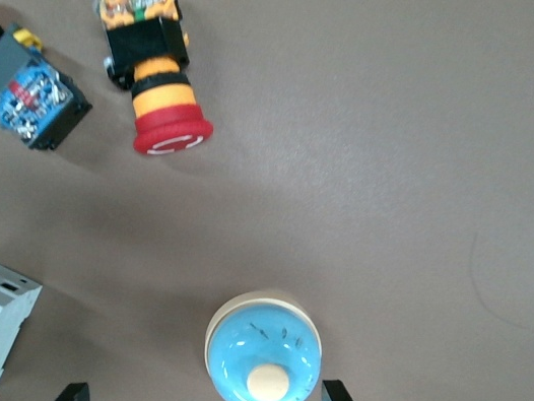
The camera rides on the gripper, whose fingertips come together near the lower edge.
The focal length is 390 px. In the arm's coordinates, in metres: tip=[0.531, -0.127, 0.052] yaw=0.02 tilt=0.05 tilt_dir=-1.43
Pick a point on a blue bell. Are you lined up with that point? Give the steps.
Blue bell: at (264, 353)
Spot straight below the gripper: (209, 352)
Offset right in the picture ~ 0.027 m
Offset up in the picture ~ 0.004 m
Picture right, in the arm's axes = (cos(yaw), sin(yaw)) = (cos(0.02), sin(0.02)) = (1.000, 0.020)
Picture up, in the arm's axes = (-sin(yaw), cos(yaw)) = (-0.020, 1.000)
Move = offset right * picture right + offset up * picture up = 0.027 * (1.000, 0.020) + 0.004 * (-0.020, 1.000) = (0.027, 0.005) m
Target = tip + move = (0.531, -0.127) + (0.027, 0.005) = (0.558, -0.122) m
Length of the move = sqrt(0.027**2 + 0.005**2) = 0.027 m
Lined up (within 0.02 m)? 0.027 >= 0.02, so no
